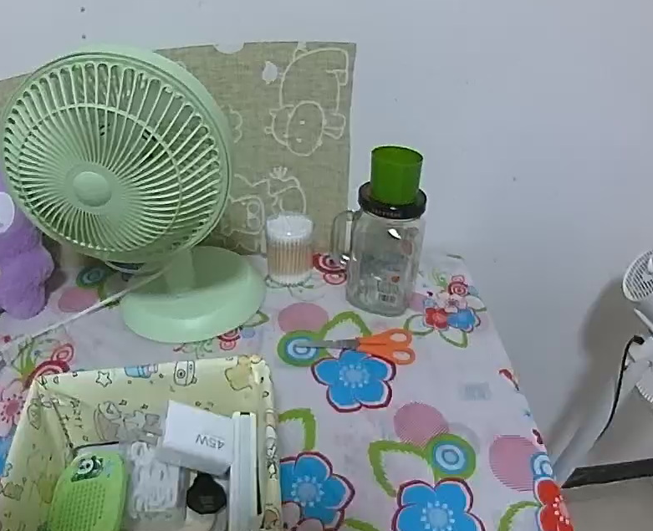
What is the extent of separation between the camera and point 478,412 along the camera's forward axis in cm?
47.9

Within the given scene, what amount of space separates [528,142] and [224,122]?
1.407 ft

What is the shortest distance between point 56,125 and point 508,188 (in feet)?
1.841

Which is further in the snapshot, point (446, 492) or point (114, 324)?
point (114, 324)

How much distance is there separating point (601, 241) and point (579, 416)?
433 millimetres

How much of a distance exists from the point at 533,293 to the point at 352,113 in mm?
412

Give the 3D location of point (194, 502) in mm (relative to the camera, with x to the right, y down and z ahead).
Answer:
(-101, 179, 355)

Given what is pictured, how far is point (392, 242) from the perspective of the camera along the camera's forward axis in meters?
0.542

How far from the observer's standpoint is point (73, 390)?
370 mm

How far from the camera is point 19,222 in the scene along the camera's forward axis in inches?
21.26

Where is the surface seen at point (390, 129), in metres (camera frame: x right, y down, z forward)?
(0.080, -0.173, 0.628)

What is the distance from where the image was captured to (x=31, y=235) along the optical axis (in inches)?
21.97

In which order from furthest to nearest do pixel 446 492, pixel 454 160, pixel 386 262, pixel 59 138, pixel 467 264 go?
1. pixel 467 264
2. pixel 454 160
3. pixel 386 262
4. pixel 446 492
5. pixel 59 138

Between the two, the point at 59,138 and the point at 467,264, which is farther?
the point at 467,264

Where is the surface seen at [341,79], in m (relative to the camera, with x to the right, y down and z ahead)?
(0.021, -0.224, 0.587)

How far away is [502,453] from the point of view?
439mm

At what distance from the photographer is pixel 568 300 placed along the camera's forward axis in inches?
31.62

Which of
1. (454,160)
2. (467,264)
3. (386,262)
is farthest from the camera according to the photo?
(467,264)

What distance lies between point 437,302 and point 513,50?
0.338 meters

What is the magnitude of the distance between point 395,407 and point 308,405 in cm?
8.4

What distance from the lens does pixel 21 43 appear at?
498mm

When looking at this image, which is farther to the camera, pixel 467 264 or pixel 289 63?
pixel 467 264

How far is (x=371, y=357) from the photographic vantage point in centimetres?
53.7
